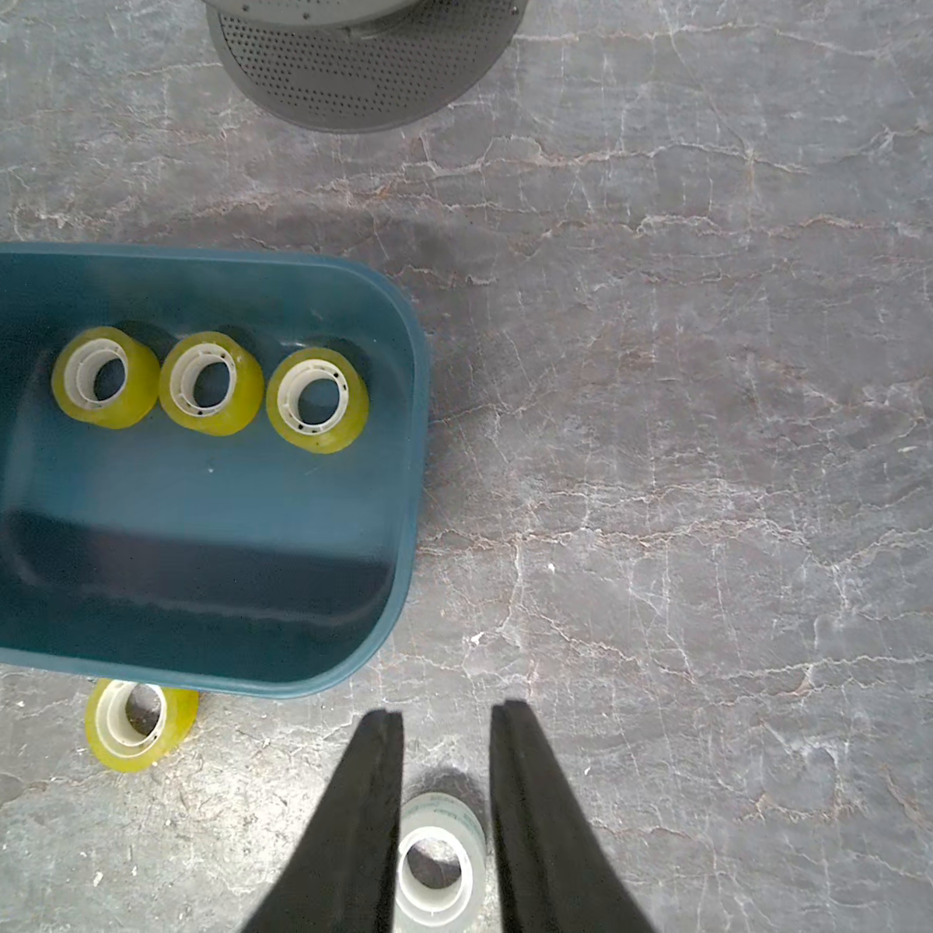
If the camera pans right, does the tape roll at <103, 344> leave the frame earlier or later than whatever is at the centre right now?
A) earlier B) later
A) earlier
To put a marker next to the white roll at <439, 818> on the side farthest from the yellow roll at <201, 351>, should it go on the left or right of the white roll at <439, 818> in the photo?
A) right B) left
A) right
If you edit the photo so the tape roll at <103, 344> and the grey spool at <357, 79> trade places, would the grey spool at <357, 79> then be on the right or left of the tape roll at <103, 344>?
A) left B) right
A) left
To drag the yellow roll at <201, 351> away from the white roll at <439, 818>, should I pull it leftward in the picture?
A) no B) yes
B) yes
